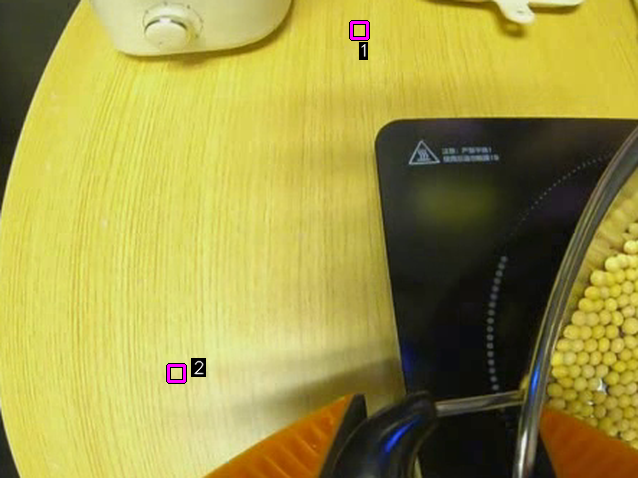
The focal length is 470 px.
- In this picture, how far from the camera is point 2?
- about 0.218 m
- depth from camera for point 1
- about 0.276 m
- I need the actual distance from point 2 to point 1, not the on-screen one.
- about 0.256 m
